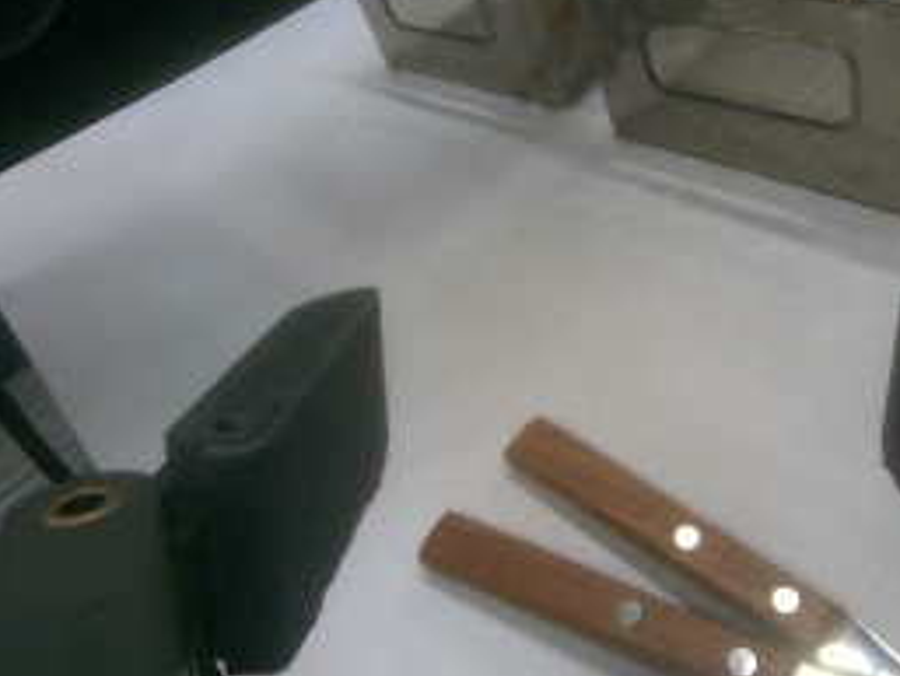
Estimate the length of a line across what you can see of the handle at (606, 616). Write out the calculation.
Real size ≈ 1.3 cm
Edges: (596, 641), (619, 586)
Size in the image = √((619 - 596)² + (641 - 586)²) = 60 px
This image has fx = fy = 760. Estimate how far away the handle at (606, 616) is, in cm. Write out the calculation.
Depth = focal length × real size / size in the image = 760 × 1.3 / 60 = 16.5 cm
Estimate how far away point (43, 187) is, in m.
0.447
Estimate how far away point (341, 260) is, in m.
0.321
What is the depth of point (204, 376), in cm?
28.9
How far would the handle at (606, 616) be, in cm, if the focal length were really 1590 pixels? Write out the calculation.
Depth = focal length × real size / size in the image = 1590 × 1.3 / 60 = 34.5 cm
